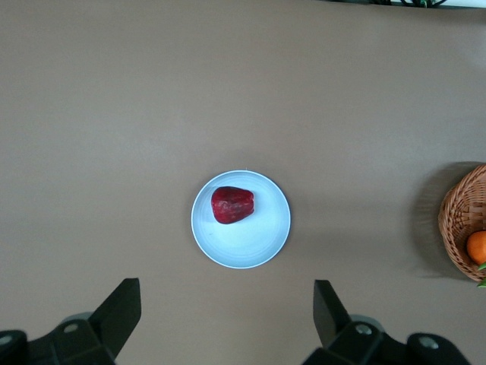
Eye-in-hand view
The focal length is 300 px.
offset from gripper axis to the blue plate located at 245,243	10mm to the right / 96mm down
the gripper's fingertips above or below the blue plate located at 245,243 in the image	below
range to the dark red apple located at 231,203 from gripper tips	368mm
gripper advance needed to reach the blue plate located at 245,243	439mm
